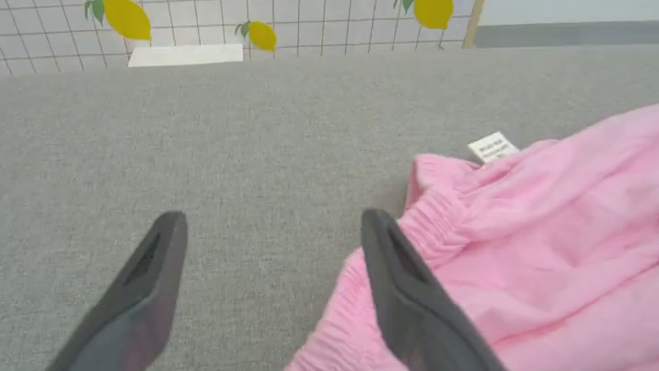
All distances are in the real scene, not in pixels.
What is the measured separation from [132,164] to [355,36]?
736mm

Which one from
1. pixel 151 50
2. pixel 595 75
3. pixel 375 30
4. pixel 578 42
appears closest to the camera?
pixel 595 75

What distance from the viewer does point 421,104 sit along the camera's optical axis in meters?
0.344

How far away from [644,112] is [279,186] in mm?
214

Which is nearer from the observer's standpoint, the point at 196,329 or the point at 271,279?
the point at 196,329

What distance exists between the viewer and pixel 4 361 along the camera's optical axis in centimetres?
17.5

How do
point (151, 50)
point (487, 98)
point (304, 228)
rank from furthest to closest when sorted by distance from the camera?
point (151, 50)
point (487, 98)
point (304, 228)

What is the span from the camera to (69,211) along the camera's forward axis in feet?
0.778

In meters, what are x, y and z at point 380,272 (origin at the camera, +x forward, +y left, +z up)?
(0.092, -0.010, -0.017)

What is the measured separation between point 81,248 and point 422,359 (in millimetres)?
205

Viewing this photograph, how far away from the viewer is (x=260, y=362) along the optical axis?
0.619 ft

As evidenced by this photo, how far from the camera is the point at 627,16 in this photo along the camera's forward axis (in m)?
1.239

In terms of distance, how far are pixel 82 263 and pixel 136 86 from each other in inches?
7.24

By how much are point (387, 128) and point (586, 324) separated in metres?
0.176

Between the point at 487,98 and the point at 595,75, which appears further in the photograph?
the point at 595,75

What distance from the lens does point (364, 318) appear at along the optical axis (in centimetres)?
16.2

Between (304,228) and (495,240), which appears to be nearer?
(495,240)

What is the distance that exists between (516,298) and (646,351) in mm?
49

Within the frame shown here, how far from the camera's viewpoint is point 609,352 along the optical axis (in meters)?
0.173

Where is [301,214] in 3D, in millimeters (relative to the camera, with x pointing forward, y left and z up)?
(250, 16, -15)

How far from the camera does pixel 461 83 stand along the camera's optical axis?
376 mm

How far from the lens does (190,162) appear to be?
0.900 ft

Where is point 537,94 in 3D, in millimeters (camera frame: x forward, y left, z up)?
(366, -155, 69)
